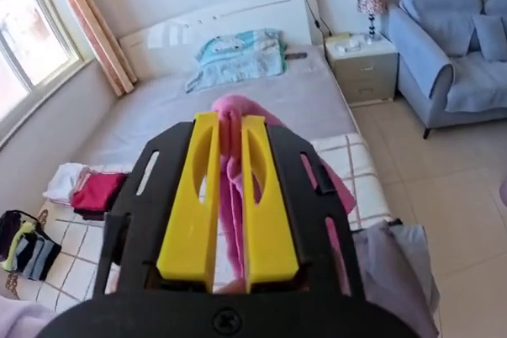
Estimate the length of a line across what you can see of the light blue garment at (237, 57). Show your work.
Real span ≈ 73.1 cm
Edge pixels: (199, 65), (284, 49)
Span in pixels = √((284 - 199)² + (65 - 49)²) = 86 px
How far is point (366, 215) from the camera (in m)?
0.716
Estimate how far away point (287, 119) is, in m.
1.275
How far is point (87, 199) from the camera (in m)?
1.105
